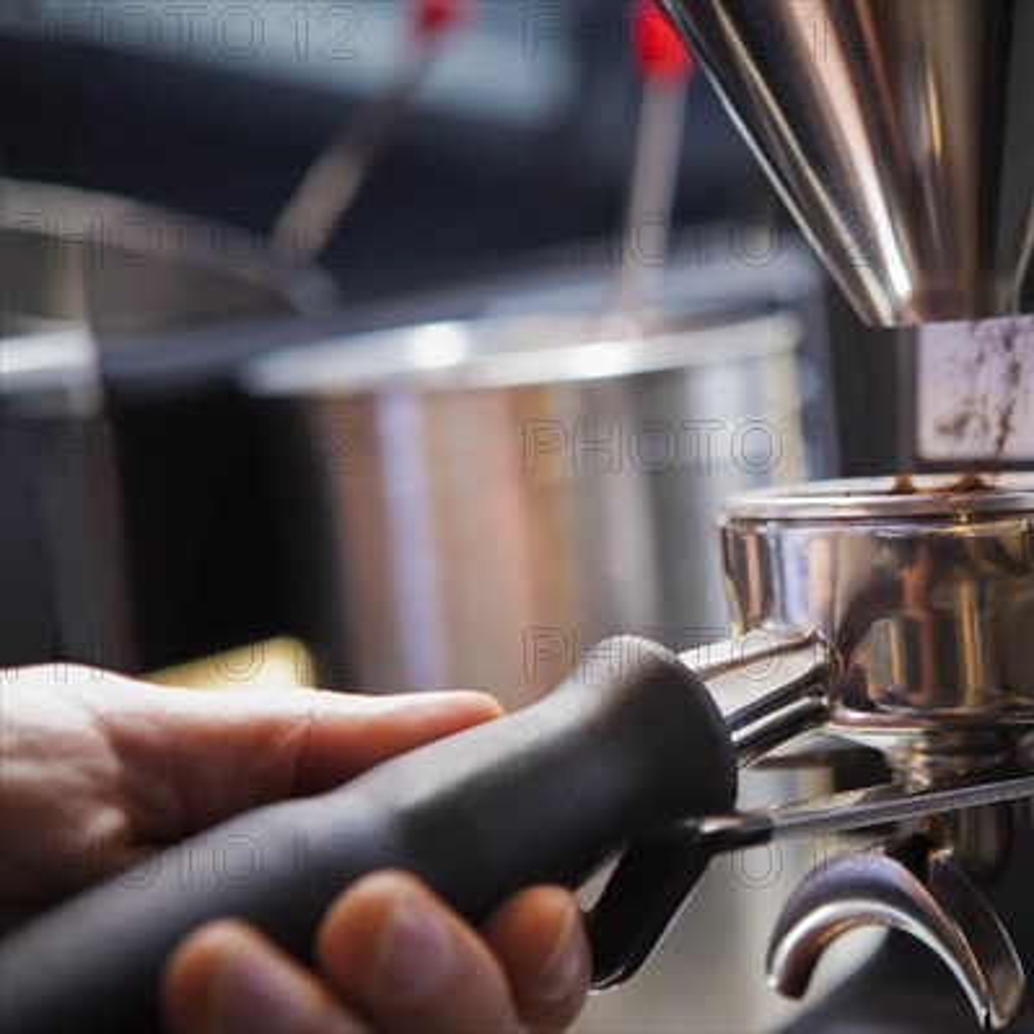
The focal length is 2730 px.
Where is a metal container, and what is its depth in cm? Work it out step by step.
Location: (519, 488)
Opposite edges: (296, 550), (794, 415)
Apparent size = sqrt((794 - 296)^2 + (550 - 415)^2) = 516 px
True size: about 13.5 cm
Depth = focal length * true size / apparent size = 2730 * 13.5 / 516 = 71.4 cm
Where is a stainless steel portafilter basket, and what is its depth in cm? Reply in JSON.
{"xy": [962, 597], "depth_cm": 40.6}
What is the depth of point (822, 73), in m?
0.41
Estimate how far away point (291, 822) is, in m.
0.35
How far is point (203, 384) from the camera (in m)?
0.85
